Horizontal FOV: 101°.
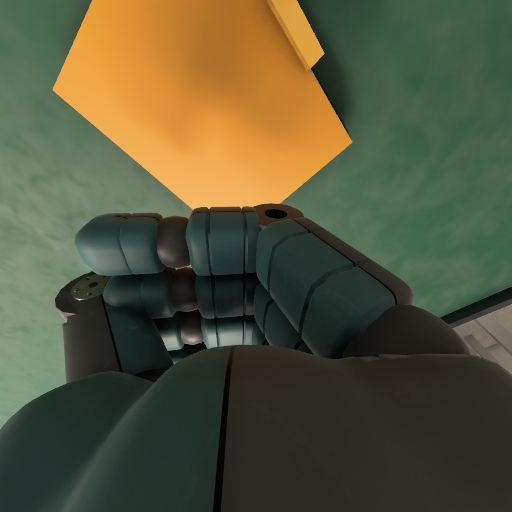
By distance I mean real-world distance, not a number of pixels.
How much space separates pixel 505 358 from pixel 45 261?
310.4cm

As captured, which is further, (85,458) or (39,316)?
(39,316)

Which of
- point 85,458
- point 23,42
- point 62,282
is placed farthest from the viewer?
point 62,282

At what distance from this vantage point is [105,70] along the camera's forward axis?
17.2cm

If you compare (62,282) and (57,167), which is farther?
(62,282)

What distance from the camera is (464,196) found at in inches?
11.78

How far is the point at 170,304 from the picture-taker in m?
0.10

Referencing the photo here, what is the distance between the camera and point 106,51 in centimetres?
16.6

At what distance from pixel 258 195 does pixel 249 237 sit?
166 mm

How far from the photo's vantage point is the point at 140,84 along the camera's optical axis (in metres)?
0.18

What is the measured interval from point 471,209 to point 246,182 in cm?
33.9

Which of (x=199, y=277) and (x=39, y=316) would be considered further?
(x=39, y=316)

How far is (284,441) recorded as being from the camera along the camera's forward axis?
2.3 cm

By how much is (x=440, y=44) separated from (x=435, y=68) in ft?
0.06

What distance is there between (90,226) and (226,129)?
0.17 m

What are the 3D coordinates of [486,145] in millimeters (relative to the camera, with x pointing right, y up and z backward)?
(285, 137, -262)

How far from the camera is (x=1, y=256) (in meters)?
0.33

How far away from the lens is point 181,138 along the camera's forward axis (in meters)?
0.20

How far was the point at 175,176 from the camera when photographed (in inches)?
8.73

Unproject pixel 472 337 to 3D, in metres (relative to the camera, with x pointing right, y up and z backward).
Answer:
(1.884, -0.709, -1.838)

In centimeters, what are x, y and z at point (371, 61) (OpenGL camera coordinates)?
(11.6, 19.6, -21.3)

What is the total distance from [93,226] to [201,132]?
0.16 m

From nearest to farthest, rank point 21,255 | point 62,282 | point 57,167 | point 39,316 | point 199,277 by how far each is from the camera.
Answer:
point 199,277 → point 57,167 → point 21,255 → point 62,282 → point 39,316
